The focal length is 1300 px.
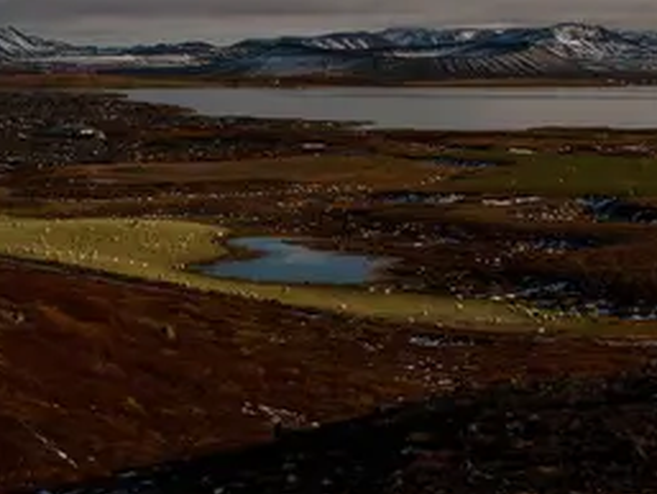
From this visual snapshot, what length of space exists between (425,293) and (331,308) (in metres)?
7.92

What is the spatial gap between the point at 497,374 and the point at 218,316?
14.1 m

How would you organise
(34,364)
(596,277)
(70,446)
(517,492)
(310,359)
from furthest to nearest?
(596,277) > (310,359) > (34,364) > (70,446) > (517,492)

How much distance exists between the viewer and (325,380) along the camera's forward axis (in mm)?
49452

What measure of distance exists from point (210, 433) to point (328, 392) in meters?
7.32

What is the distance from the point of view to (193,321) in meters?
56.8

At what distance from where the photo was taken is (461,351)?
188ft

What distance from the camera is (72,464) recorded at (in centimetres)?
3545

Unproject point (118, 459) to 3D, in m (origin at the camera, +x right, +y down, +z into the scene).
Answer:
(-5.87, 5.93, 36.41)

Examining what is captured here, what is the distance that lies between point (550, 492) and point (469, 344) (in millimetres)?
31038

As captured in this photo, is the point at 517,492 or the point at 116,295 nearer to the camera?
the point at 517,492

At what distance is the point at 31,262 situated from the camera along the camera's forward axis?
73240 millimetres

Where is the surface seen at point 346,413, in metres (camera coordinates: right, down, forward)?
(0.59, 5.70, 45.08)

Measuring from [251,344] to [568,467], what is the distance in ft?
85.3

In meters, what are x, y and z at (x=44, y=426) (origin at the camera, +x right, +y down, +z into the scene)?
(-8.24, 5.19, 37.63)

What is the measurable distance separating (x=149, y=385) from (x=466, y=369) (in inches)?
559

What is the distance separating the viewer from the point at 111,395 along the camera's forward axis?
43.0 metres

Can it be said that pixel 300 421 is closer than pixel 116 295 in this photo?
Yes

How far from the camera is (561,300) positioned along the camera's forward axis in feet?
233

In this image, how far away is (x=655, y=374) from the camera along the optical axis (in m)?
38.3

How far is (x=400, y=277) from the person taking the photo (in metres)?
77.7

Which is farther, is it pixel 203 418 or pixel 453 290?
pixel 453 290

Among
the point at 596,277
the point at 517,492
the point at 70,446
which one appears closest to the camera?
the point at 517,492
